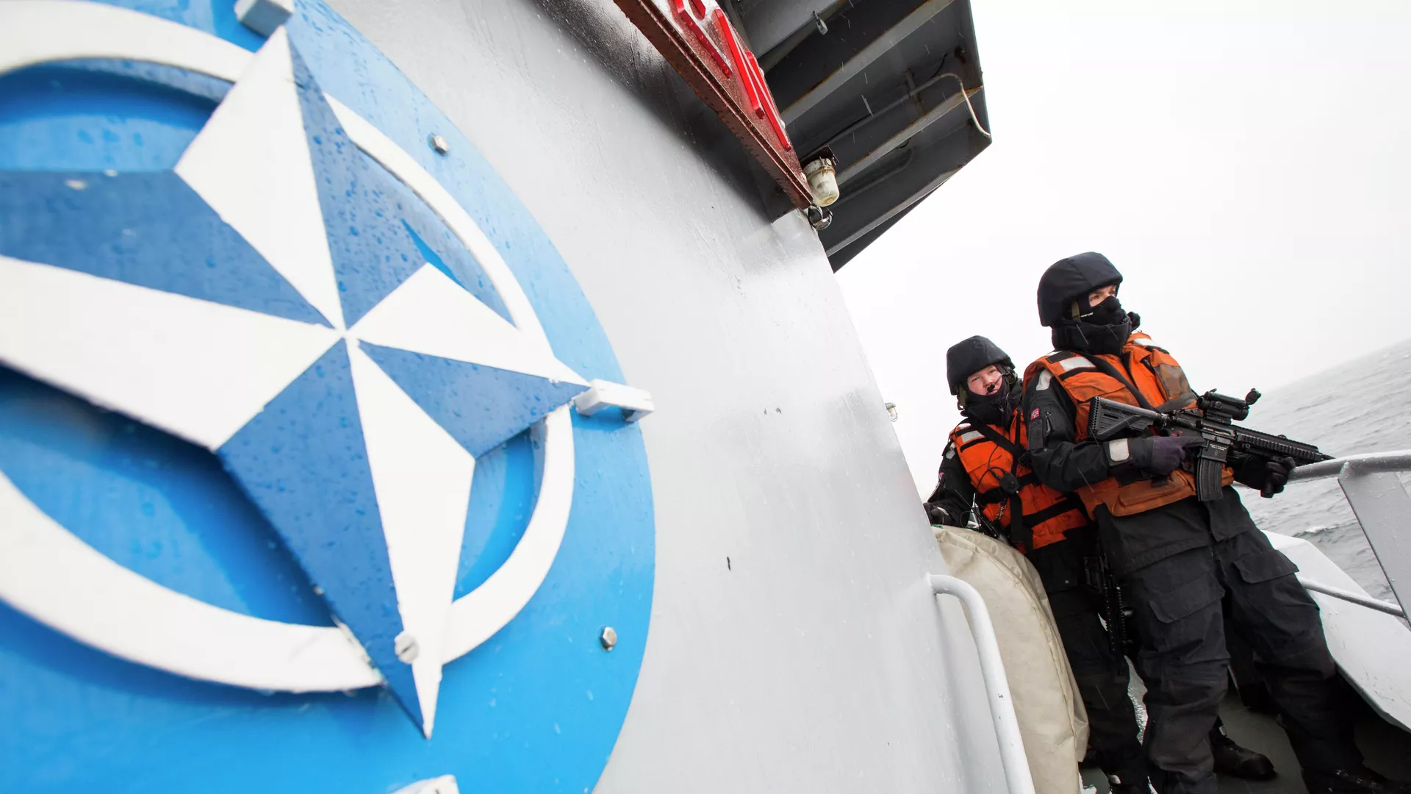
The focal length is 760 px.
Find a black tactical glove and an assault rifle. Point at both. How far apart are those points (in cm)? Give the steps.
Black tactical glove: pixel (1159, 452), depth ≈ 215.4 cm
Assault rifle: pixel (1210, 428), depth ≈ 228.5 cm
Gap across the image ≈ 23.9 cm
Depth gap = 228.5 - 215.4 = 13.1 cm
Straight-line distance = √(gap across the image² + depth gap²) = √(23.9² + 13.1²) = 27.3 cm
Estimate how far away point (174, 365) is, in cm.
70.8
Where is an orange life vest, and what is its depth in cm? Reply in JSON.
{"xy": [1130, 389], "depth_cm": 235.3}
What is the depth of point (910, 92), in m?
2.449
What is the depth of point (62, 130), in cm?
72.4
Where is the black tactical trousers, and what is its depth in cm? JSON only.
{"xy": [1091, 657], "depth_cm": 259.3}
